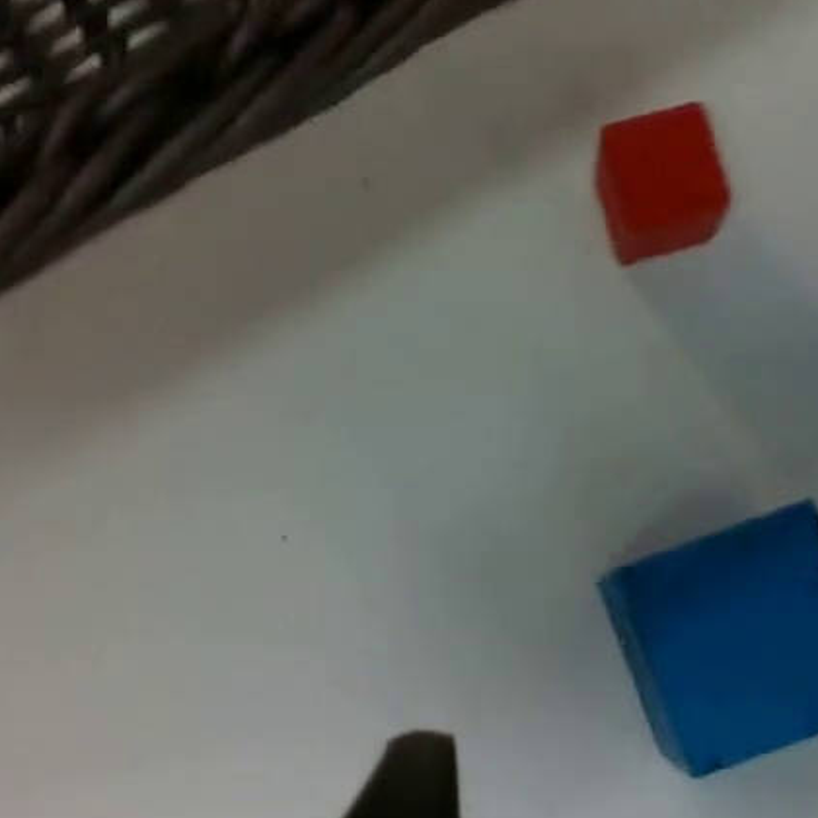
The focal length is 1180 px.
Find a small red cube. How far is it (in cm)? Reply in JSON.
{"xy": [663, 180], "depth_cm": 30.1}
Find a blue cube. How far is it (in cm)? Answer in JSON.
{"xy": [746, 635], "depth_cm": 26.2}
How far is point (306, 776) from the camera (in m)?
0.30
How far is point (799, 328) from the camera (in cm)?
32.5
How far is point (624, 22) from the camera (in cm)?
33.9
